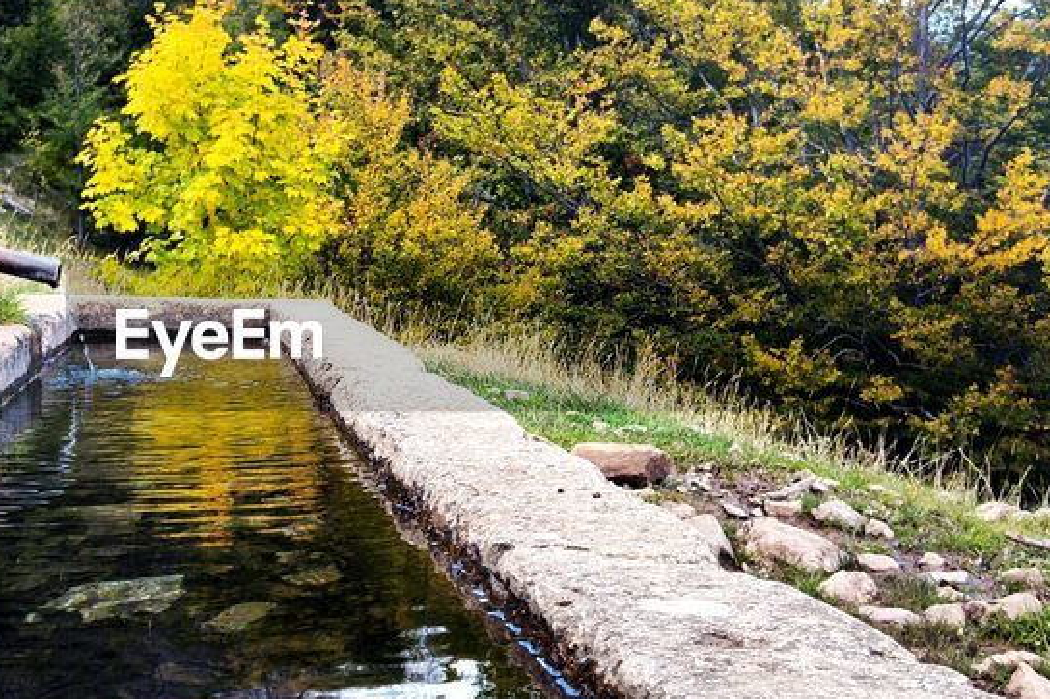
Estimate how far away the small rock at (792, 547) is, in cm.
459.4
